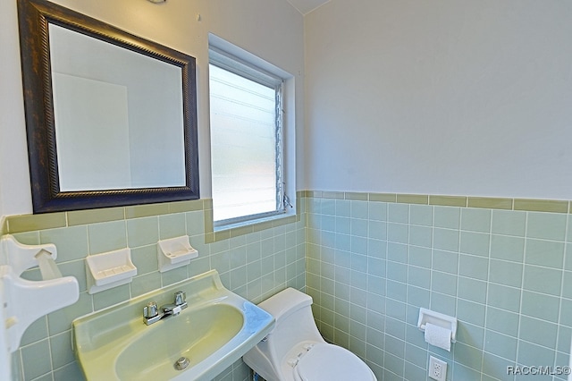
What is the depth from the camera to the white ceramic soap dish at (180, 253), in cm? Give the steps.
Edges: (157, 258), (197, 250)
True size across the view ≈ 17.9 cm
Size in pixels = sqrt((197 - 157)^2 + (258 - 250)^2) = 41 px
Focal length ≈ 230 px
Distance = focal length * true size / size in pixels = 230 * 17.9 / 41 = 100.4 cm
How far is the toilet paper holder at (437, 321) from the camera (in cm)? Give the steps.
Edges: (418, 316), (456, 330)
True size across the view ≈ 22.0 cm
Size in pixels = sqrt((456 - 418)^2 + (330 - 316)^2) = 40 px
Distance = focal length * true size / size in pixels = 230 * 22.0 / 40 = 126.5 cm
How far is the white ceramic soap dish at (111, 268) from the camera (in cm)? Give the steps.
Edges: (86, 277), (136, 266)
True size across the view ≈ 18.3 cm
Size in pixels = sqrt((136 - 86)^2 + (277 - 266)^2) = 51 px
Distance = focal length * true size / size in pixels = 230 * 18.3 / 51 = 82.5 cm
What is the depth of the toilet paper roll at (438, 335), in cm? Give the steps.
Edges: (424, 332), (451, 341)
True size across the view ≈ 14.5 cm
Size in pixels = sqrt((451 - 424)^2 + (341 - 332)^2) = 28 px
Distance = focal length * true size / size in pixels = 230 * 14.5 / 28 = 119.1 cm
